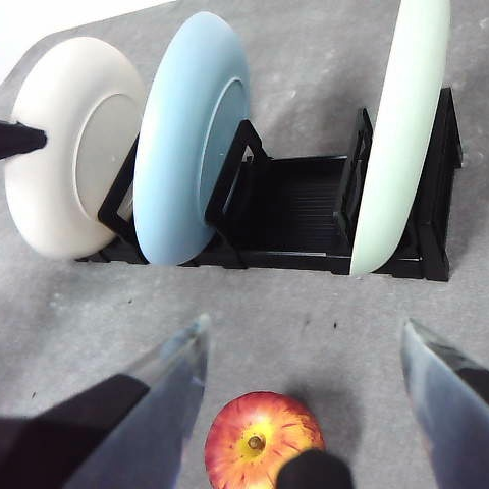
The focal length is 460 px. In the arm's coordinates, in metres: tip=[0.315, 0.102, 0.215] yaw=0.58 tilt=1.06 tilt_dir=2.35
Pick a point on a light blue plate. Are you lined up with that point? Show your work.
Light blue plate: at (198, 104)
Going straight down, the gripper lands at: (413, 473)
Gap right in the picture ≈ -0.084 m
Gap up in the picture ≈ 0.187 m
Picture right, in the arm's axes = (cos(yaw), sin(yaw)) = (cos(0.58), sin(0.58)) = (0.836, 0.548)
Picture up, in the arm's axes = (-sin(yaw), cos(yaw)) = (-0.548, 0.836)
Move = gap right × picture right + gap up × picture up = -0.084 × (0.836, 0.548) + 0.187 × (-0.548, 0.836) = (-0.173, 0.110) m
Target = tip + move = (0.315, 0.102) + (-0.173, 0.110) = (0.142, 0.212) m
Distance to move = √((-0.173)² + 0.110²) = 0.205 m
Lined up (within 0.02 m)? 0.205 ≥ 0.02, so no
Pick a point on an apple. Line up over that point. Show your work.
Apple: at (261, 430)
Going straight down, the gripper lands at: (413, 473)
Gap right in the picture ≈ -0.079 m
Gap up in the picture ≈ 0.017 m
Picture right, in the arm's axes = (cos(yaw), sin(yaw)) = (cos(0.58), sin(0.58)) = (0.836, 0.548)
Picture up, in the arm's axes = (-sin(yaw), cos(yaw)) = (-0.548, 0.836)
Move = gap right × picture right + gap up × picture up = -0.079 × (0.836, 0.548) + 0.017 × (-0.548, 0.836) = (-0.075, -0.029) m
Target = tip + move = (0.315, 0.102) + (-0.075, -0.029) = (0.240, 0.073) m
Distance to move = √((-0.075)² + (-0.029)²) = 0.080 m
Lined up before the move (within 0.02 m)? 0.080 ≥ 0.02, so no
